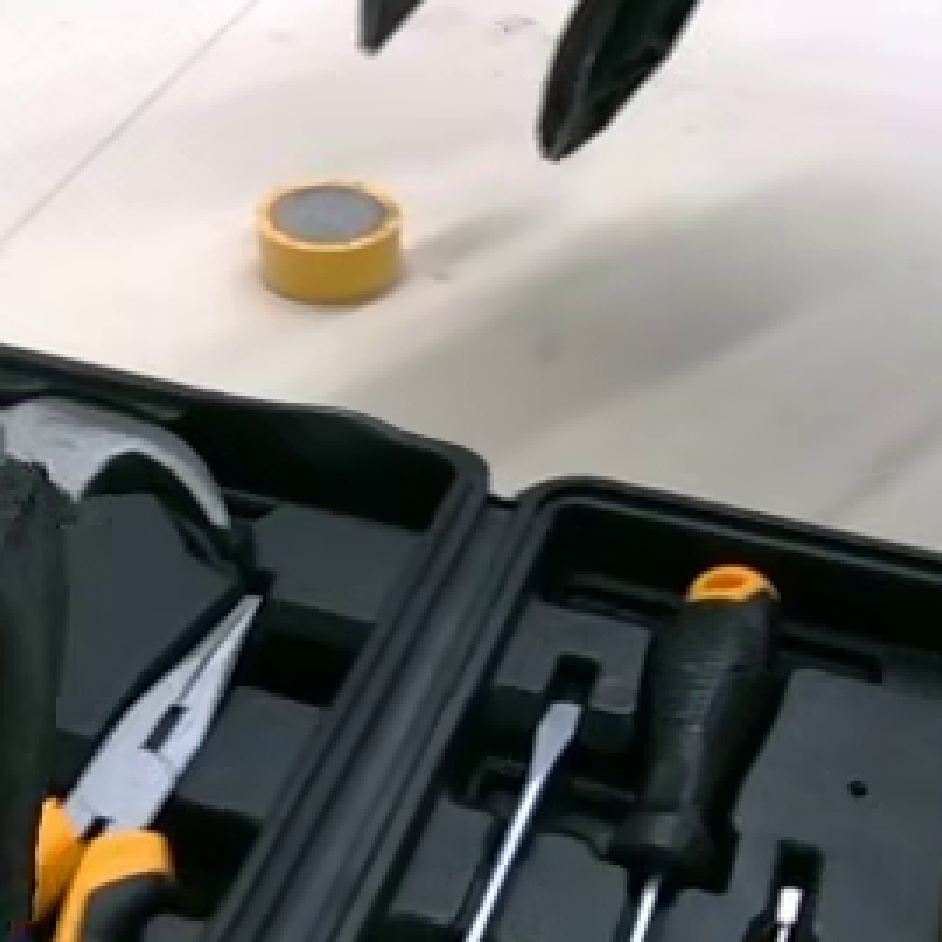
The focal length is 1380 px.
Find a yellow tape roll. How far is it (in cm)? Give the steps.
Location: (327, 229)
Opposite edges: (260, 243), (400, 243)
Apparent span = 400 − 260 = 140 px
Actual span ≈ 4.3 cm
Depth = focal length × actual span / apparent span = 1380 × 4.3 / 140 = 42.4 cm
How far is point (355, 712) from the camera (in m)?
0.267
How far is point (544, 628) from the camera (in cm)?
29.3
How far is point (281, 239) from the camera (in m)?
0.421
